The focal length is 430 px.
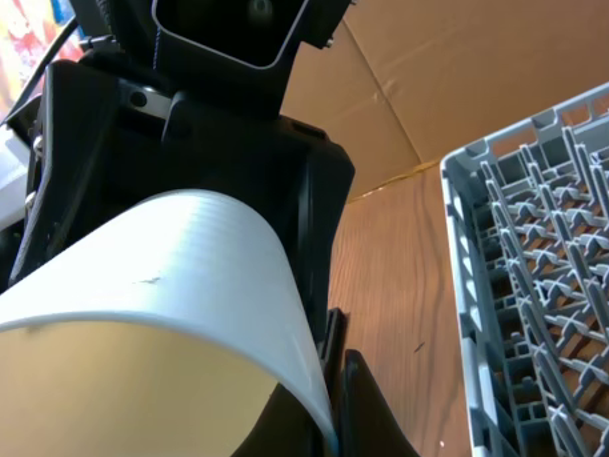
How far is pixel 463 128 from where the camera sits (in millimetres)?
802

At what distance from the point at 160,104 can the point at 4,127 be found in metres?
0.163

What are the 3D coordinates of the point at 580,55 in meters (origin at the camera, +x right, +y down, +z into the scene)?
(0.456, -0.286, 0.689)

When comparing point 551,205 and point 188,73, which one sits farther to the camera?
point 551,205

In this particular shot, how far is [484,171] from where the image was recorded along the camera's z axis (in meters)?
0.619

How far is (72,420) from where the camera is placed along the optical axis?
10.3 cm

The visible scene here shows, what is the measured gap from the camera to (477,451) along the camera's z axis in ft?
0.931

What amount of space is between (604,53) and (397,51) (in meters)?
0.335

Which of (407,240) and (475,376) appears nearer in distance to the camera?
(475,376)

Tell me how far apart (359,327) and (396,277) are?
98mm

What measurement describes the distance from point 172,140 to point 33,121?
0.143 m

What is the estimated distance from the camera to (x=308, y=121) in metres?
0.861

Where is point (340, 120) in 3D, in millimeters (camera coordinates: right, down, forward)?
(71, -211, 846)

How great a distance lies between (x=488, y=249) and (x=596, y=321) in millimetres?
166

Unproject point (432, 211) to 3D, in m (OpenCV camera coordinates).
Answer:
(0.220, -0.030, 0.735)

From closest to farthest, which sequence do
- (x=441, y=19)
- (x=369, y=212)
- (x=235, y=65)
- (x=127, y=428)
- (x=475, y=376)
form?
(x=127, y=428), (x=235, y=65), (x=475, y=376), (x=441, y=19), (x=369, y=212)

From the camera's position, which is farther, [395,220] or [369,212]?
[369,212]

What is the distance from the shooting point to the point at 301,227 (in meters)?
0.146

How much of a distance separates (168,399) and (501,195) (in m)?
0.579

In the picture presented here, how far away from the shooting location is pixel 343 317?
646 millimetres

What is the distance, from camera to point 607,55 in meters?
0.681

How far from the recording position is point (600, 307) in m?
0.371

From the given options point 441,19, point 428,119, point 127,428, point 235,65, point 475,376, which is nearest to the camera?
point 127,428
